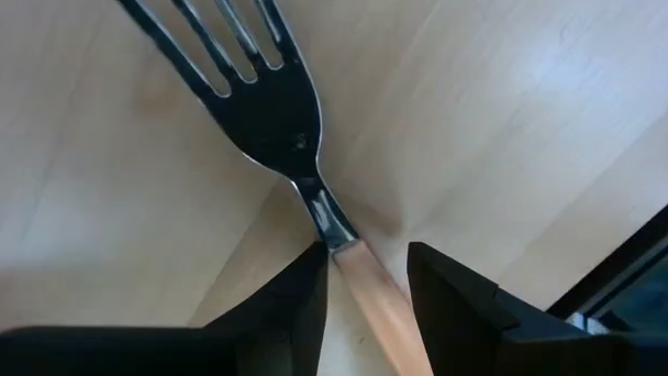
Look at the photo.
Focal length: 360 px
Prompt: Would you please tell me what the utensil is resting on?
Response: The fork is on a pale wooden surface.

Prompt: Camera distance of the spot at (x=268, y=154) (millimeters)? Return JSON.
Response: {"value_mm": 90}

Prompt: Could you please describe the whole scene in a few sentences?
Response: A fork with a dark, shiny metal head and a light brown handle lies diagonally on a pale wooden surface. Two black gripper fingers reach in from the bottom edge, on either side of the handle. Part of a dark-edged object is visible at the lower right.

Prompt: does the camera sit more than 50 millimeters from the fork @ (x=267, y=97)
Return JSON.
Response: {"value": true}

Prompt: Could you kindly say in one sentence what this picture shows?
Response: The picture shows a close view of a black gripper positioned around the handle of a fork on a light wooden surface.

